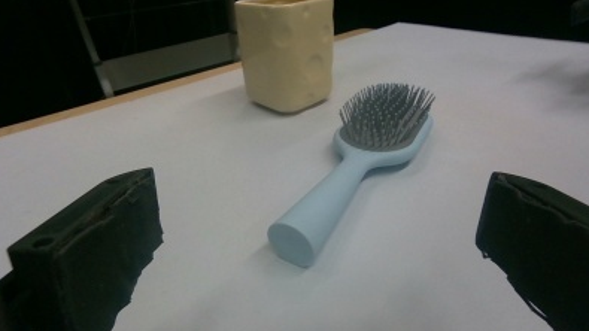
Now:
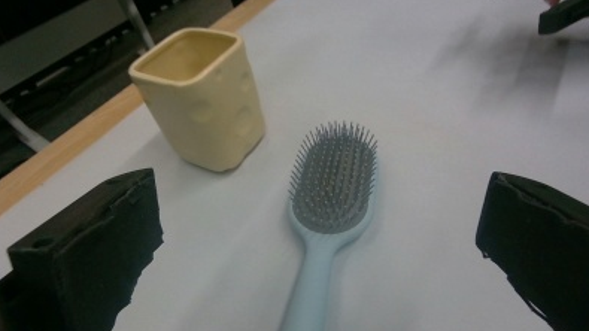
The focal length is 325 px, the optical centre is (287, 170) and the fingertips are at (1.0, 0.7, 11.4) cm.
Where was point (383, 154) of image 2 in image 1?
[441, 125]
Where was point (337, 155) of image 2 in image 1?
[392, 98]
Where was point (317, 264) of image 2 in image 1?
[346, 170]
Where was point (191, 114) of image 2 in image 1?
[273, 37]
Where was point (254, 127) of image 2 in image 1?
[321, 82]
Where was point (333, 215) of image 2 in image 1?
[376, 138]
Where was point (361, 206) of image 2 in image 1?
[405, 137]
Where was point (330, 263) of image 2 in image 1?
[360, 176]
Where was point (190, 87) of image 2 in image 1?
[280, 9]
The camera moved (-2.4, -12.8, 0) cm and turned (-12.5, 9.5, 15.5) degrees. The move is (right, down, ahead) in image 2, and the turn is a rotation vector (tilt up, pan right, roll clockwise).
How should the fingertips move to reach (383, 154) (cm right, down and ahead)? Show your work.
Same point in image 1: (441, 125)
Lens distortion: small
Without the rotation = (441, 125) rotated by (12.5, -9.5, -15.5) degrees = (361, 21)
Parallax in y = 21 - 154 = -133 px
Pixels from centre = 21 - 170 = -149 px
Depth = (focal length * move down - pixels from centre * move ahead) / parallax = (325 * (-12.8) - (-149) * 0) / (-133) = (-4160 - 0) / (-133) = -4160 / (-133) = 31.3 cm
Right of the camera = (x - centre x) * depth / focal length = (383 - 287) * 31.3 / 325 = 9.2 cm
Down from the camera = (y - centre y) * depth / focal length = (154 - 170) * 31.3 / 325 = -1.5 cm
From the fingertips = (right, down, depth) - fingertips = (9.2, -1.5, 31.3) - (1.0, 0.7, 11.4) = (8.2, -2.2, 19.9) cm
Is that point where the fingertips would close? no
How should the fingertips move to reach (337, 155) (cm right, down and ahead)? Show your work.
Same point in image 1: (392, 98)
Lens distortion: small
Without the rotation = (392, 98) rotated by (12.5, -9.5, -15.5) degrees = (308, 3)
Parallax in y = 3 - 155 = -152 px
Pixels from centre = 3 - 170 = -167 px
Depth = (focal length * move down - pixels from centre * move ahead) / parallax = (325 * (-12.8) - (-167) * 0) / (-152) = (-4160 - 0) / (-152) = -4160 / (-152) = 27.4 cm
Right of the camera = (x - centre x) * depth / focal length = (337 - 287) * 27.4 / 325 = 4.2 cm
Down from the camera = (y - centre y) * depth / focal length = (155 - 170) * 27.4 / 325 = -1.3 cm
From the fingertips = (right, down, depth) - fingertips = (4.2, -1.3, 27.4) - (1.0, 0.7, 11.4) = (3.2, -2.0, 16.0) cm
Is that point where the fingertips would close? no
